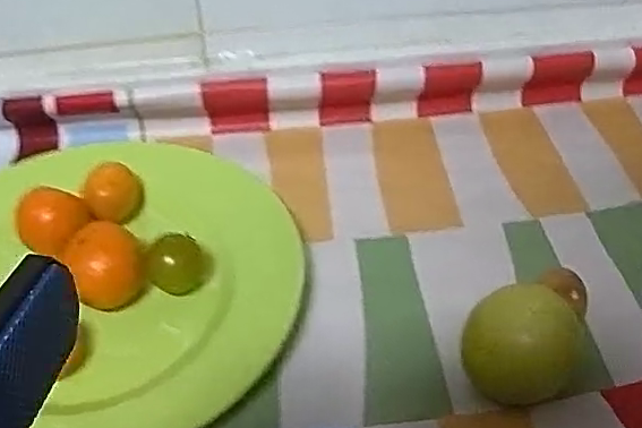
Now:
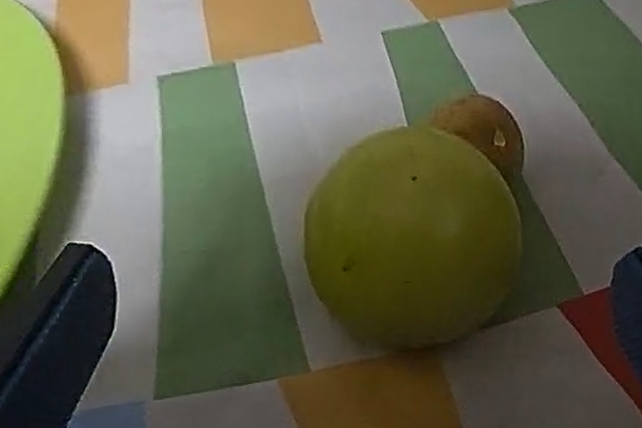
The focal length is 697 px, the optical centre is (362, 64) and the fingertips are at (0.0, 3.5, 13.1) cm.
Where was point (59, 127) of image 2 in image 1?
[303, 266]
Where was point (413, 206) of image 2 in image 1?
[523, 325]
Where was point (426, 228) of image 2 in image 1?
[529, 337]
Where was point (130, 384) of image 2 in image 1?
[347, 418]
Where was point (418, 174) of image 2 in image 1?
[528, 308]
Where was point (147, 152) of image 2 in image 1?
[351, 286]
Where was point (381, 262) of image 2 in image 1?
[503, 354]
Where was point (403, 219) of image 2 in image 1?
[517, 331]
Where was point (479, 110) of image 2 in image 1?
[564, 277]
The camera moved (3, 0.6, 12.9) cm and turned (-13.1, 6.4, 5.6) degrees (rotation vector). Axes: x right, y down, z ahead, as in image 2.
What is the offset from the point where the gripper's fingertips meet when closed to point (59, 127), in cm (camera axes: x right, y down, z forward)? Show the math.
Same point in image 1: (303, 266)
Lens distortion: too large to triangulate
Estimated depth ≈ 18.7 cm
Right of the camera ≈ -8.7 cm
Down from the camera ≈ 1.8 cm
From the fingertips = (right, down, depth) - fingertips = (-8.7, 1.8, 18.7) - (0.0, 3.5, 13.1) = (-8.7, -1.7, 5.6) cm
If I closed now, would that point be between the fingertips? no
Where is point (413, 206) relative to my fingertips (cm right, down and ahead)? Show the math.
Same point in image 1: (523, 325)
Lens distortion: too large to triangulate
Estimated depth ≈ 13.5 cm
Right of the camera = (x - centre x) * depth / focal length = (413 - 362) * 13.5 / 697 = 1.0 cm
Down from the camera = (y - centre y) * depth / focal length = (206 - 64) * 13.5 / 697 = 2.8 cm
From the fingertips = (right, down, depth) - fingertips = (1.0, 2.8, 13.5) - (0.0, 3.5, 13.1) = (1.0, -0.7, 0.4) cm
If I closed now, would that point be between the fingertips? maybe
